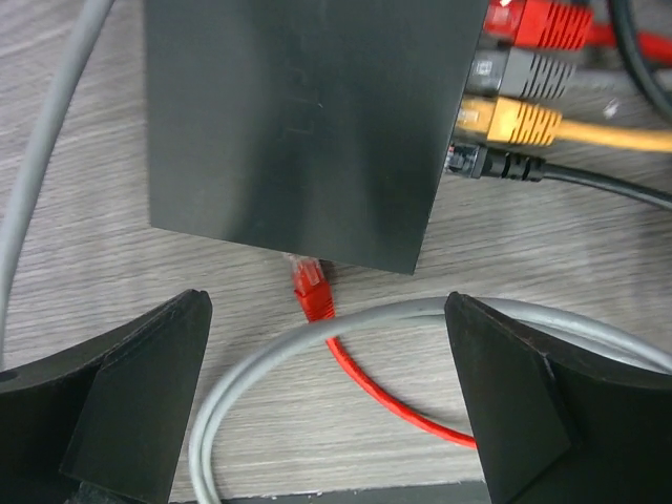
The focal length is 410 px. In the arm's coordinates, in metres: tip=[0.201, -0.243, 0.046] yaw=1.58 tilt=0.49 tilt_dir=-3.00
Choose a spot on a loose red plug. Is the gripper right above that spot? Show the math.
Loose red plug: at (312, 289)
Where the gripper would land: (334, 265)
Error right in the image ≈ -0.008 m
Error up in the image ≈ -0.006 m
Image right, in the arm's axes = (cos(yaw), sin(yaw)) = (cos(1.58), sin(1.58)) = (-0.009, 1.000)
Image up, in the arm's axes = (-sin(yaw), cos(yaw)) = (-1.000, -0.009)
Move = error right × image right + error up × image up = -0.008 × (-0.009, 1.000) + (-0.006) × (-1.000, -0.009) = (0.006, -0.008) m
Target = tip + move = (0.201, -0.243) + (0.006, -0.008) = (0.207, -0.251) m
Length of the move = √(0.006² + (-0.008)²) = 0.010 m
Lined up (within 0.02 m)? 0.010 < 0.02, so yes
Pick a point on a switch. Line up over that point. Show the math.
Switch: at (306, 117)
Where the gripper would land: (334, 265)
Error right in the image ≈ -0.006 m
Error up in the image ≈ 0.064 m
Image right, in the arm's axes = (cos(yaw), sin(yaw)) = (cos(1.58), sin(1.58)) = (-0.009, 1.000)
Image up, in the arm's axes = (-sin(yaw), cos(yaw)) = (-1.000, -0.009)
Move = error right × image right + error up × image up = -0.006 × (-0.009, 1.000) + 0.064 × (-1.000, -0.009) = (-0.064, -0.007) m
Target = tip + move = (0.201, -0.243) + (-0.064, -0.007) = (0.137, -0.250) m
Length of the move = √((-0.064)² + (-0.007)²) = 0.064 m
Lined up to begin with (within 0.02 m)? 0.064 ≥ 0.02, so no
